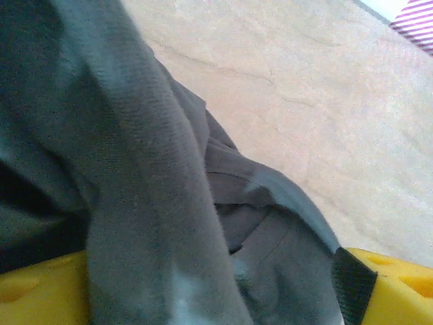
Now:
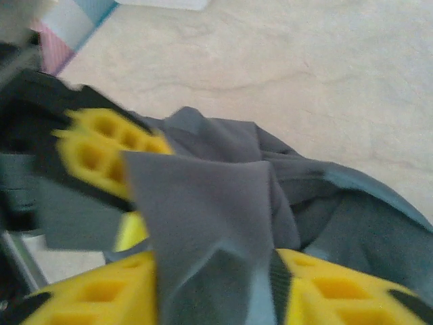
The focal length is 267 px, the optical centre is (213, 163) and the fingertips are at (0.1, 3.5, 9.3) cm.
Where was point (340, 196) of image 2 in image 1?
[267, 210]
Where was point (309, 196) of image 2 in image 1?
[241, 200]
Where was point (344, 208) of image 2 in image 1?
[268, 224]
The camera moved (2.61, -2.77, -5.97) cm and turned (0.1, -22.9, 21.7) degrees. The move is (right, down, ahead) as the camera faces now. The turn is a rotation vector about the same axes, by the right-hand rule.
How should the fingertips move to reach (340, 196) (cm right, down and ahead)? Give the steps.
Match in image 1: (267, 210)
Lens distortion: small
Without the rotation = (267, 210) rotated by (-0.1, 22.9, -21.7) degrees = (411, 169)
Shift in x = 411 - 340 = 71 px
Pixels from centre = 411 - 213 = 198 px
Depth = (focal length * move right - pixels from centre * move ahead) / shift = (267 * 2.61 - 198 * (-5.97)) / 71 = (696.87 - (-1182.06)) / 71 = 1878.93 / 71 = 26.5 cm
Right of the camera ~ 12.8 cm
Down from the camera ~ 3.3 cm
From the fingertips = (right, down, depth) - fingertips = (12.8, 3.3, 26.5) - (0.1, 3.5, 9.3) = (12.7, -0.2, 17.2) cm
Between the fingers? no
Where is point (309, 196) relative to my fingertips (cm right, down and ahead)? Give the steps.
Match in image 1: (241, 200)
Lens distortion: small
Without the rotation = (241, 200) rotated by (-0.1, 22.9, -21.7) degrees = (372, 169)
Shift in x = 372 - 309 = 63 px
Pixels from centre = 372 - 213 = 159 px
Depth = (focal length * move right - pixels from centre * move ahead) / shift = (267 * 2.61 - 159 * (-5.97)) / 63 = (696.87 - (-949.23)) / 63 = 1646.1 / 63 = 26.1 cm
Right of the camera = (x - centre x) * depth / focal length = (309 - 213) * 26.1 / 267 = 9.4 cm
Down from the camera = (y - centre y) * depth / focal length = (196 - 163) * 26.1 / 267 = 3.2 cm
From the fingertips = (right, down, depth) - fingertips = (9.4, 3.2, 26.1) - (0.1, 3.5, 9.3) = (9.3, -0.3, 16.8) cm
Between the fingers? no
